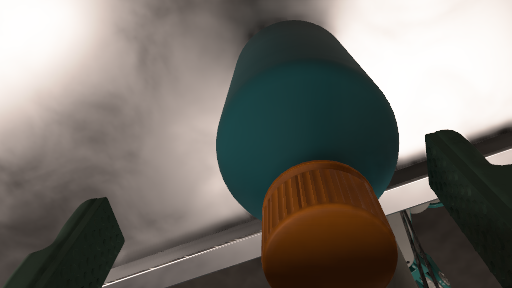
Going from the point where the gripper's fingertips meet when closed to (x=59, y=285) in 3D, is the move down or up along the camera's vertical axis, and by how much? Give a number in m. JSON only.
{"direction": "down", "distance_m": 0.022}

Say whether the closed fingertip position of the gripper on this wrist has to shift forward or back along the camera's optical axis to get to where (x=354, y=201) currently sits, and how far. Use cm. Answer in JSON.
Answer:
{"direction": "back", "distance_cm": 5.4}

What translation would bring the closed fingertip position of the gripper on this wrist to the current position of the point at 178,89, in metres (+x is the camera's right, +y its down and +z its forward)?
(-0.050, -0.050, 0.111)

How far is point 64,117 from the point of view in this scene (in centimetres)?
27.2

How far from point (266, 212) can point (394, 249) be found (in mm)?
32

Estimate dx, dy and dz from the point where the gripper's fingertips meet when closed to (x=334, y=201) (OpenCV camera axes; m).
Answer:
(0.014, -0.004, -0.056)

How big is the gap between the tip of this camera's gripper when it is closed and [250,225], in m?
0.145

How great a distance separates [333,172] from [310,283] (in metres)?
0.027

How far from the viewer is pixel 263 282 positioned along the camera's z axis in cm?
140.5

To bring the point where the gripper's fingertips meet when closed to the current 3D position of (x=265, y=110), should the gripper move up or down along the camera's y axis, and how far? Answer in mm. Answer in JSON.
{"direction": "up", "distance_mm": 27}

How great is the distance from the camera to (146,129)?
273mm

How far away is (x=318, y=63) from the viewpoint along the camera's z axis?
0.145m

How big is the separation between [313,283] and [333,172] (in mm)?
27

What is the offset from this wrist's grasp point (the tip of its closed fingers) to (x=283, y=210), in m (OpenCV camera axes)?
(0.003, -0.001, -0.051)

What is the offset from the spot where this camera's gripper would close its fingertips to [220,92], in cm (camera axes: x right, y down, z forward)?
(-2.5, -4.8, 11.1)

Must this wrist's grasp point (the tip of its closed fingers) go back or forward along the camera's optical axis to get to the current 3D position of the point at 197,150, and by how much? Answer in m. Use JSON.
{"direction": "forward", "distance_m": 0.127}

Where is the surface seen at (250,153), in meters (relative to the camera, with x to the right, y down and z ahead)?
(-0.002, 0.003, 0.138)

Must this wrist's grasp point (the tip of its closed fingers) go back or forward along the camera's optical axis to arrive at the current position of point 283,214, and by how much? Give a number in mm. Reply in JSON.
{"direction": "back", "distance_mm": 52}

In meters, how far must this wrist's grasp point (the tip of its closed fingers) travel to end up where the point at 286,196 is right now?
0.048

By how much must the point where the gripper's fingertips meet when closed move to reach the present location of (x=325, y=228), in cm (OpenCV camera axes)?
(1.2, 0.3, -5.5)
